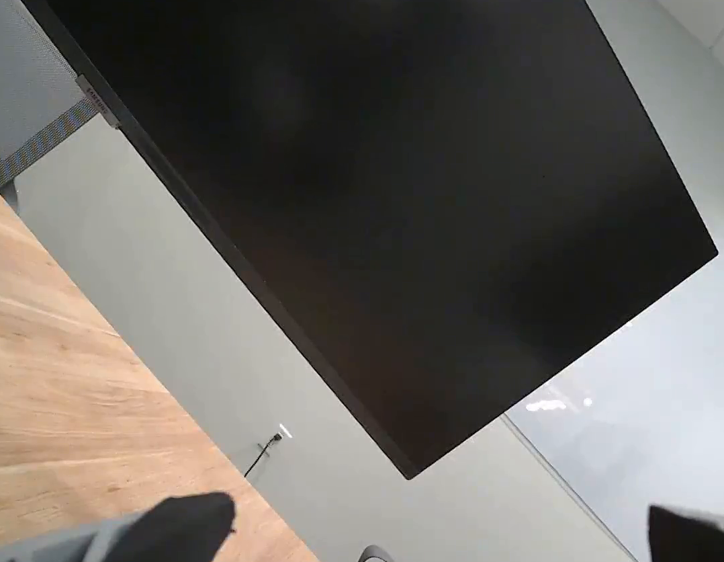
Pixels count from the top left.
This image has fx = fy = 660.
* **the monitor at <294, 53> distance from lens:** 39.5 cm
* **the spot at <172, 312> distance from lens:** 279.5 cm
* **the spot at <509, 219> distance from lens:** 35.6 cm
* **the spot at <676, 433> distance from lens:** 246.7 cm
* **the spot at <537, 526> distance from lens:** 246.5 cm
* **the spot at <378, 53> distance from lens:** 38.4 cm
